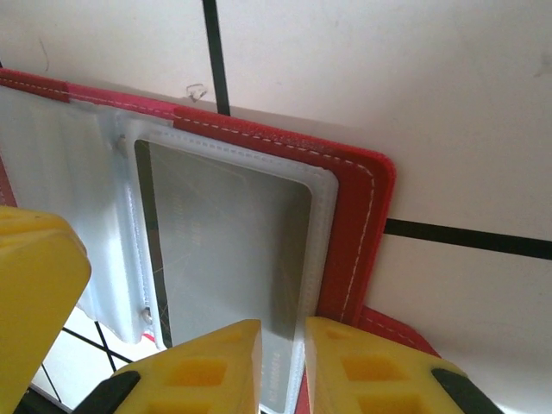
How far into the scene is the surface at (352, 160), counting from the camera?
~2.8 in.
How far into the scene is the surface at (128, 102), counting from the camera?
~3.8 in.
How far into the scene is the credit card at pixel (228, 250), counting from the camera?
~3.7 in.
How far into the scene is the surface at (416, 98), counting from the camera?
~2.5 in.
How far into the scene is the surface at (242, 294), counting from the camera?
~3.8 in.
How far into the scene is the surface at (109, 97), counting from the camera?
~4.0 in.
